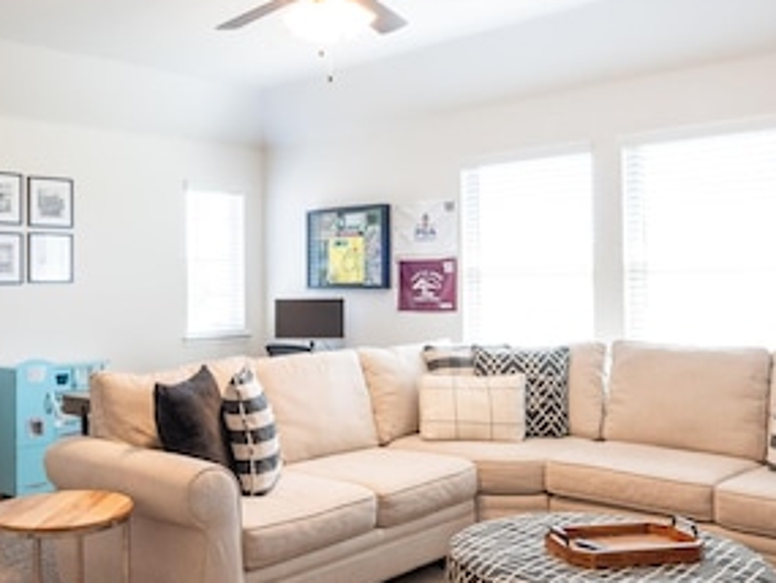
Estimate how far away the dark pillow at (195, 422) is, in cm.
326.4
